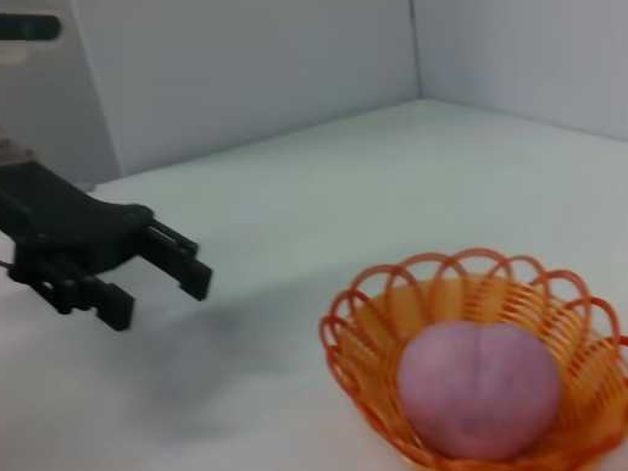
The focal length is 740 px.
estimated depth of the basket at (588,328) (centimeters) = 33.6
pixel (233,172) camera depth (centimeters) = 80.3
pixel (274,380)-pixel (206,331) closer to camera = pixel (274,380)
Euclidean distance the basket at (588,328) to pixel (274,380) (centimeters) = 16.4
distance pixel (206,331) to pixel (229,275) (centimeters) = 8.3
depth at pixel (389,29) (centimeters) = 95.4
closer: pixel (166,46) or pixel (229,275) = pixel (229,275)
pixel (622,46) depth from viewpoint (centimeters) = 64.3
